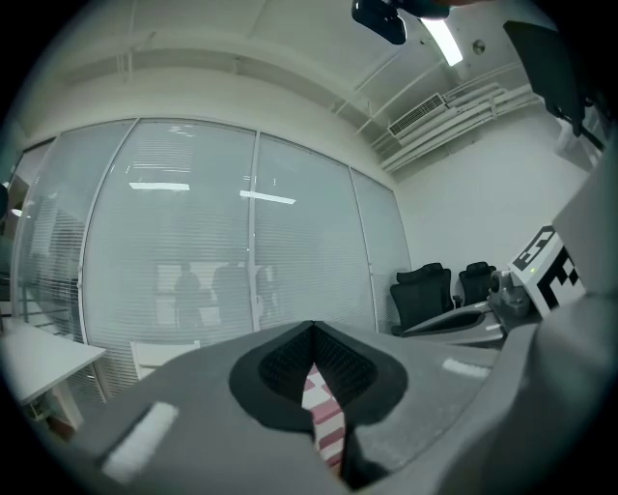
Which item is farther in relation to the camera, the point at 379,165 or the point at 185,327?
the point at 379,165

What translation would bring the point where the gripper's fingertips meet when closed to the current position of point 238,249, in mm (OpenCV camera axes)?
(-425, -44, 673)

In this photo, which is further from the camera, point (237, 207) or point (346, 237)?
point (346, 237)

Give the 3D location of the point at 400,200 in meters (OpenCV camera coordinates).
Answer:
(1.485, -0.795, 2.138)

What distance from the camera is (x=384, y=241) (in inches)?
63.76

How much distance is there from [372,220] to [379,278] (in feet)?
2.117

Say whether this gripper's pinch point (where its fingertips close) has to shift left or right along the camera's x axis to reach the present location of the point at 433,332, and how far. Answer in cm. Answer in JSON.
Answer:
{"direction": "right", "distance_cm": 12.3}

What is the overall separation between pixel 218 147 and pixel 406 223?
252.2 centimetres

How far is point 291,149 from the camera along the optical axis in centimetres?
116.8

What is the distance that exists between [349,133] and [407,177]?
48.67 inches

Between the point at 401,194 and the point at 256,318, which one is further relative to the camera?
the point at 401,194

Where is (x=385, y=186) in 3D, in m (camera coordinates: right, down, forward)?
(1.153, -0.960, 2.001)

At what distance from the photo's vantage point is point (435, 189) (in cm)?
175.4

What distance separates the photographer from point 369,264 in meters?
1.359

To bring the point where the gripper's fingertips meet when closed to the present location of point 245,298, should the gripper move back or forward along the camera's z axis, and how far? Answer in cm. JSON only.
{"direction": "forward", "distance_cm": 64.0}

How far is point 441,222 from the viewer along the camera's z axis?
1680mm

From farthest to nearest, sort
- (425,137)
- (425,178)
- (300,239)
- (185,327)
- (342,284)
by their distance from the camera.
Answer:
(425,178)
(425,137)
(342,284)
(300,239)
(185,327)

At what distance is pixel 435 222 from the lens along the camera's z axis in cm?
174.1

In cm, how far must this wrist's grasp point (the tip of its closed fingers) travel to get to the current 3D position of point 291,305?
84.2

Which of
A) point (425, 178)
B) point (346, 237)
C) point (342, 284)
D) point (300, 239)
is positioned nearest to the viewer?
point (300, 239)

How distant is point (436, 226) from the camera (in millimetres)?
1729

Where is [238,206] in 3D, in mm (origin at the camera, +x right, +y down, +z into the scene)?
(-451, -260, 828)

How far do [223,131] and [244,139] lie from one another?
0.188 metres

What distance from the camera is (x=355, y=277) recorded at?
1.229 metres

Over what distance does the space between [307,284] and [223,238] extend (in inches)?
23.81

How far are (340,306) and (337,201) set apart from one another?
92.8 centimetres

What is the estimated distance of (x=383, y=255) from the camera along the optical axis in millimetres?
1541
